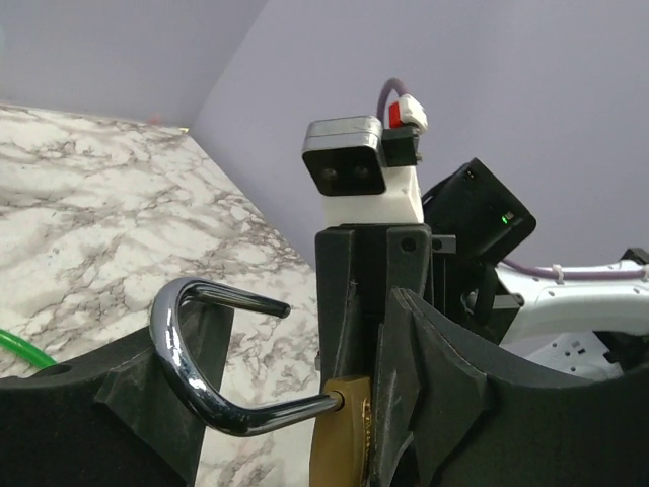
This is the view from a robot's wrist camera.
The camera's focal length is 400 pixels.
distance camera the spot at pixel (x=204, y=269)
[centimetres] The camera is 62.9 cm from the spot at pixel (x=204, y=269).
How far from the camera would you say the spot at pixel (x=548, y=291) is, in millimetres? 352 mm.
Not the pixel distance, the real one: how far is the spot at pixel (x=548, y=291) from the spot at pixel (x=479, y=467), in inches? About 13.0 in.
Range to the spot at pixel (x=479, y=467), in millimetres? I'd say 69 mm.
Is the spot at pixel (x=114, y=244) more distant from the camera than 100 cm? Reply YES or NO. NO
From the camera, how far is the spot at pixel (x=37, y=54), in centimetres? Roughly 58.8 cm.
